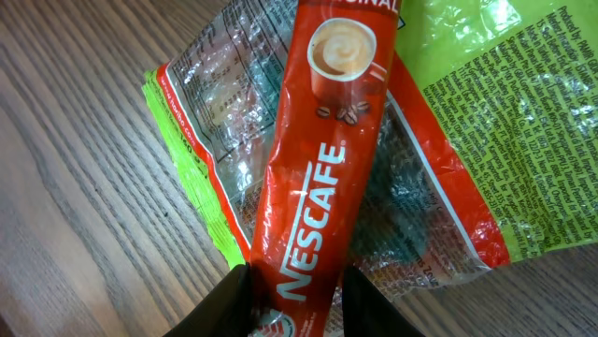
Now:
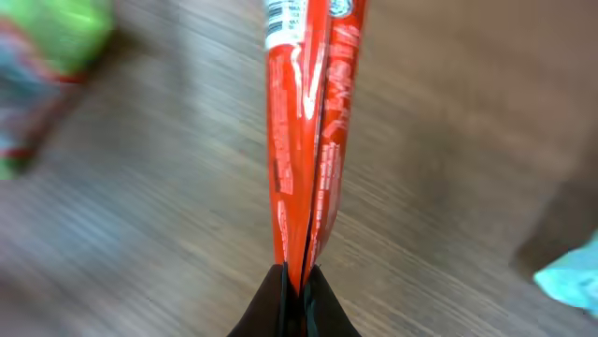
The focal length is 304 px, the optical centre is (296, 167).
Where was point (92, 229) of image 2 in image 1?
out of view
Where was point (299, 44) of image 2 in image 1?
moved
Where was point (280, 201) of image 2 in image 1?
moved
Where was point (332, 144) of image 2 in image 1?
moved
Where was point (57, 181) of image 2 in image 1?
out of view
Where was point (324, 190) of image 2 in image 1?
moved
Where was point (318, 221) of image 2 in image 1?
moved
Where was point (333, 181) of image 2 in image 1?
moved
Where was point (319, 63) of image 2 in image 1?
moved
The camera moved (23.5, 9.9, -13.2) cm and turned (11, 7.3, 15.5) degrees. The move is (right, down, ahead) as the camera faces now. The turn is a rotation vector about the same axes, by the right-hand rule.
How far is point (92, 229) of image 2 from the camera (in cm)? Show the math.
Match in image 1: out of view, so can't triangulate
Depth by eye ≈ 23.3 cm
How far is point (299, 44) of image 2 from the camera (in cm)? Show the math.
Match in image 1: it moved, so can't triangulate
Depth by eye ≈ 8.1 cm
